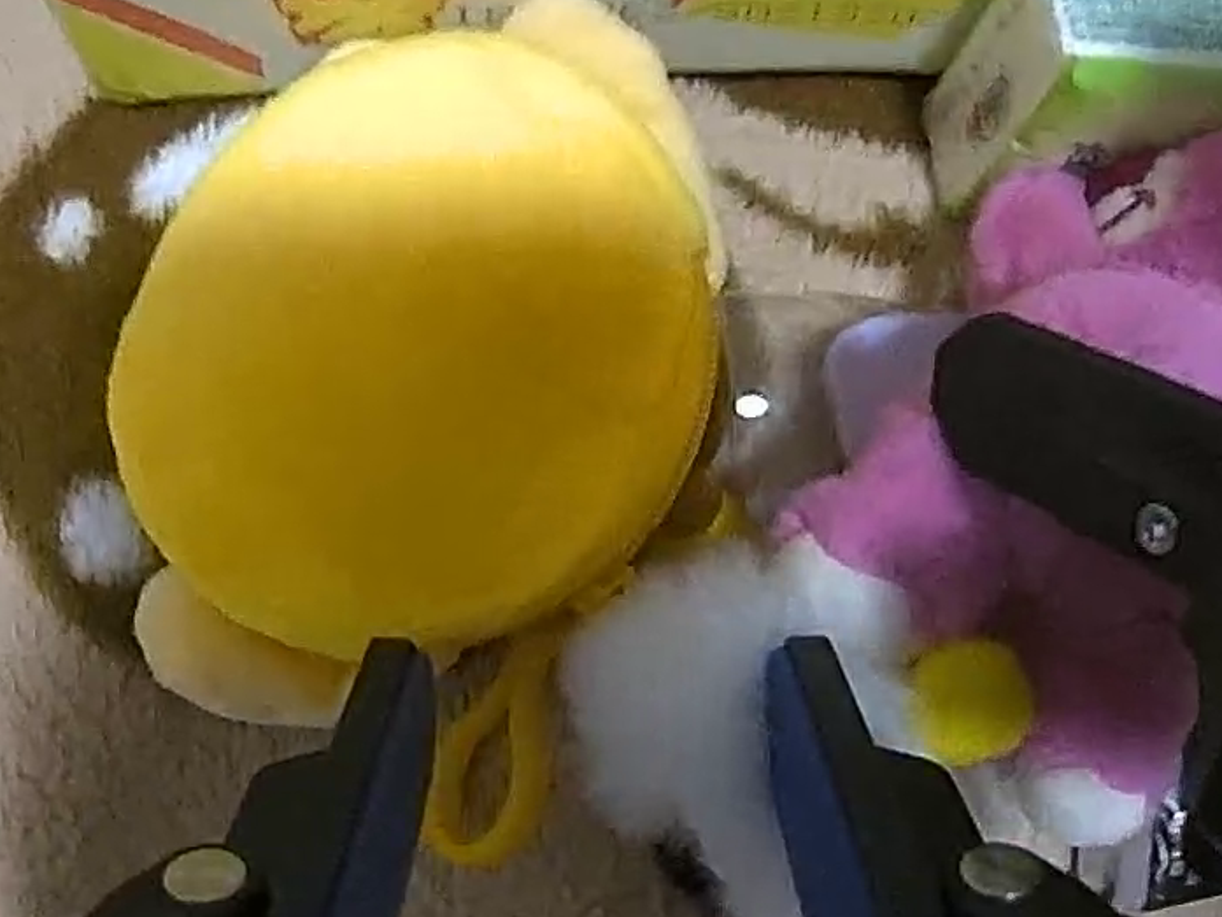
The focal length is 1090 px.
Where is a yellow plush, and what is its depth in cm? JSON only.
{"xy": [416, 367], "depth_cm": 13.2}
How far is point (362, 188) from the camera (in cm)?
13.4
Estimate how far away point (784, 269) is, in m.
0.182
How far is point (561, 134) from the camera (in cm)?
13.8
